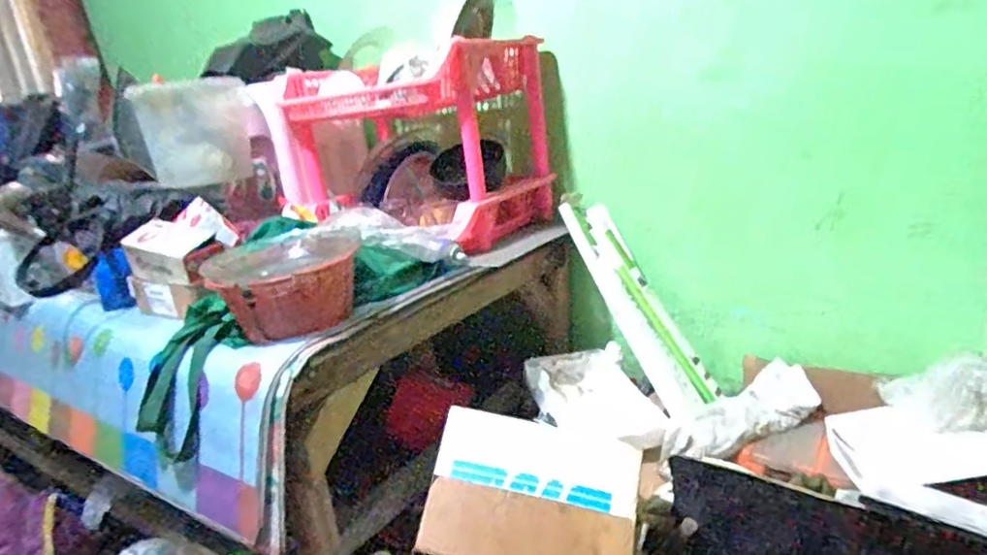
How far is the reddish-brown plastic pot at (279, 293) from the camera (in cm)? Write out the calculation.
Edges: (200, 276), (361, 238)
Physical size ≈ 23.3 cm
Size in pixels = √((361 - 200)² + (276 - 238)²) = 165 px
Focal length ≈ 600 px
Distance = focal length × physical size / size in pixels = 600 × 23.3 / 165 = 84.7 cm
